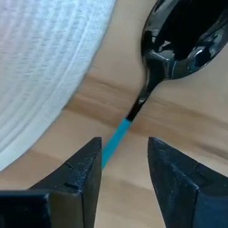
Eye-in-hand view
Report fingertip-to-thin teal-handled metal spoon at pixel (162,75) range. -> roughly 46 millimeters
